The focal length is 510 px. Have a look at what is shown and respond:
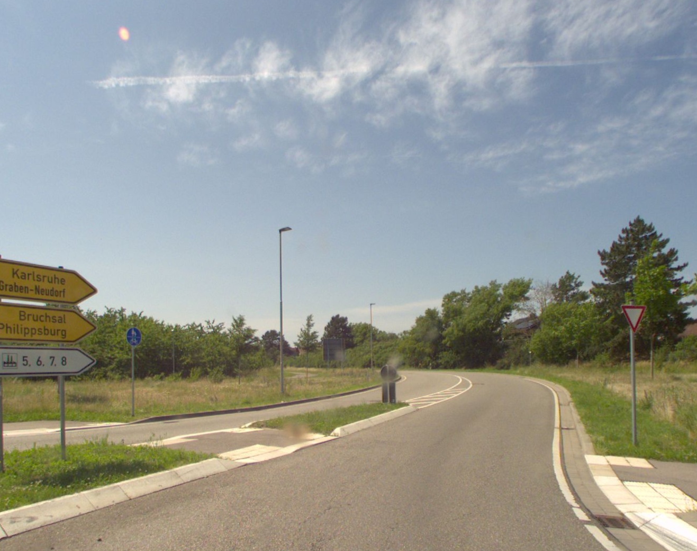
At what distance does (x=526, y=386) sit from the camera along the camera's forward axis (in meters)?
30.2

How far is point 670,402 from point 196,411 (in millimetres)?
14193

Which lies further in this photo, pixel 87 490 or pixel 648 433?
pixel 648 433

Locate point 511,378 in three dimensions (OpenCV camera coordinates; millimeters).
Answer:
(11856, 7704, 39119)

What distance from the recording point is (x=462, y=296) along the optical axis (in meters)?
80.2

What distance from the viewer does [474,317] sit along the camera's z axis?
70114 mm

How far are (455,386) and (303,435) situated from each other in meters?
22.3

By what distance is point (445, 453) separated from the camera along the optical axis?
9041mm

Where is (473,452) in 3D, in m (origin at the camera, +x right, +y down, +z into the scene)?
(2.24, 3.19, 9.31)

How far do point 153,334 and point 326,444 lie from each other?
48.2 meters

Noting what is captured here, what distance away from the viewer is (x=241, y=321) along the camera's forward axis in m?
30.7

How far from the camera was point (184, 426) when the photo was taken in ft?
43.0

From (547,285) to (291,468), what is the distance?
61.1 meters

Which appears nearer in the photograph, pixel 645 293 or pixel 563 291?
pixel 645 293

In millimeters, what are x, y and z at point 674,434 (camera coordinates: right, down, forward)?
(6564, 3253, 10948)

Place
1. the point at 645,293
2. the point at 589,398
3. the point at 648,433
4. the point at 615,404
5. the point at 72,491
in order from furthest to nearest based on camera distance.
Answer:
the point at 645,293
the point at 589,398
the point at 615,404
the point at 648,433
the point at 72,491

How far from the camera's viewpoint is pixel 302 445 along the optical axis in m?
9.57

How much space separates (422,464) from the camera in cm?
808

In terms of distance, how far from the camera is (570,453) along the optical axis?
9.54m

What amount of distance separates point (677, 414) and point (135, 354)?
159 feet

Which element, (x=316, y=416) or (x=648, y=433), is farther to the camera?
(x=316, y=416)

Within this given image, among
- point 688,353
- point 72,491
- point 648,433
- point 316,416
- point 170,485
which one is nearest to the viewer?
point 72,491

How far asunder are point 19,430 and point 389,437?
9.98 m
